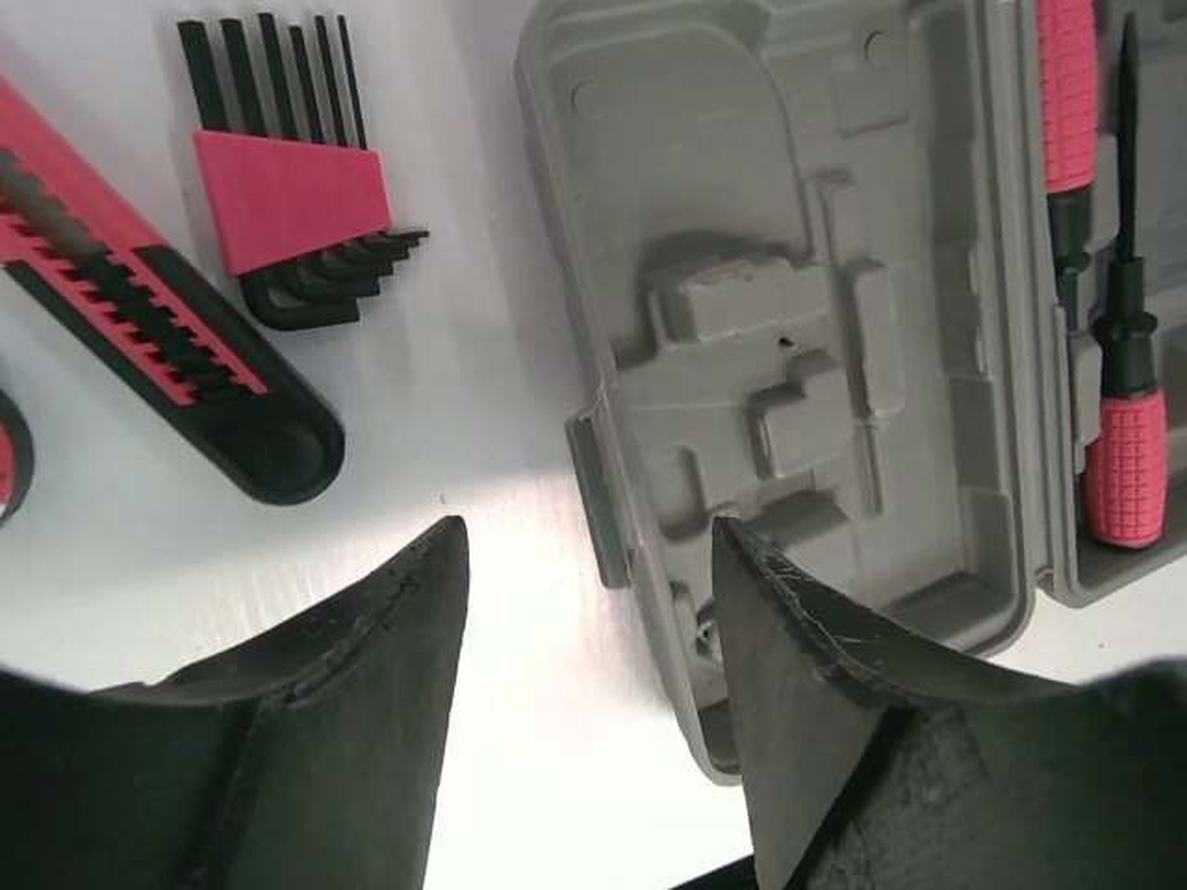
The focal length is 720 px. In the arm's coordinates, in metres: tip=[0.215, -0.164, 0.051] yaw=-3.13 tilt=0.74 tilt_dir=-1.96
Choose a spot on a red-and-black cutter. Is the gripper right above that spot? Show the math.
Red-and-black cutter: at (76, 245)
Going straight down, the gripper lands at: (537, 489)
Gap right in the picture ≈ -0.091 m
Gap up in the picture ≈ 0.059 m
Picture right, in the arm's axes = (cos(yaw), sin(yaw)) = (cos(-3.13), sin(-3.13)) = (-1.000, -0.012)
Picture up, in the arm's axes = (-sin(yaw), cos(yaw)) = (0.012, -1.000)
Move = gap right · picture right + gap up · picture up = -0.091 · (-1.000, -0.012) + 0.059 · (0.012, -1.000) = (0.092, -0.058) m
New position = tip + move = (0.215, -0.164) + (0.092, -0.058) = (0.307, -0.222) m
Distance to move = √(0.092² + (-0.058)²) = 0.109 m
Lined up (within 0.02 m)? 0.109 ≥ 0.02, so no
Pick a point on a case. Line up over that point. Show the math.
Case: at (792, 193)
Going straight down, the gripper lands at: (537, 489)
Gap right in the picture ≈ 0.068 m
Gap up in the picture ≈ 0.074 m
Picture right, in the arm's axes = (cos(yaw), sin(yaw)) = (cos(-3.13), sin(-3.13)) = (-1.000, -0.012)
Picture up, in the arm's axes = (-sin(yaw), cos(yaw)) = (0.012, -1.000)
Move = gap right · picture right + gap up · picture up = 0.068 · (-1.000, -0.012) + 0.074 · (0.012, -1.000) = (-0.067, -0.075) m
New position = tip + move = (0.215, -0.164) + (-0.067, -0.075) = (0.148, -0.239) m
Distance to move = √((-0.067)² + (-0.075)²) = 0.101 m
Lined up before moving (within 0.02 m)? 0.101 ≥ 0.02, so no
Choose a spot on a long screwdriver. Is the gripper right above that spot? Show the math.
Long screwdriver: at (1126, 458)
Going straight down, the gripper lands at: (537, 489)
Gap right in the picture ≈ 0.187 m
Gap up in the picture ≈ -0.004 m
Picture right, in the arm's axes = (cos(yaw), sin(yaw)) = (cos(-3.13), sin(-3.13)) = (-1.000, -0.012)
Picture up, in the arm's axes = (-sin(yaw), cos(yaw)) = (0.012, -1.000)
Move = gap right · picture right + gap up · picture up = 0.187 · (-1.000, -0.012) + (-0.004) · (0.012, -1.000) = (-0.187, 0.002) m
New position = tip + move = (0.215, -0.164) + (-0.187, 0.002) = (0.028, -0.162) m
Distance to move = √((-0.187)² + 0.002²) = 0.187 m
Lined up (within 0.02 m)? 0.187 ≥ 0.02, so no
